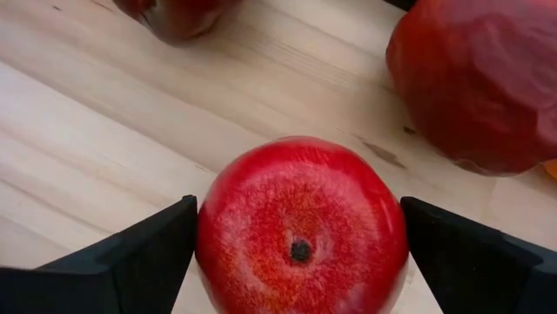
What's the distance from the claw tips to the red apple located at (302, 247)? 0.03 m
